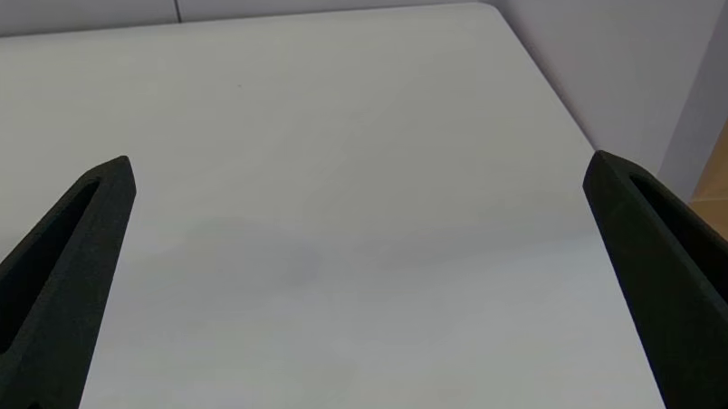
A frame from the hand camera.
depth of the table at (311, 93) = 55 cm.
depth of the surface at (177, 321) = 33 cm.
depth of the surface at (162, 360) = 31 cm.
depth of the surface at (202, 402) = 29 cm.
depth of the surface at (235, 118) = 51 cm.
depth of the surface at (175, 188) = 43 cm.
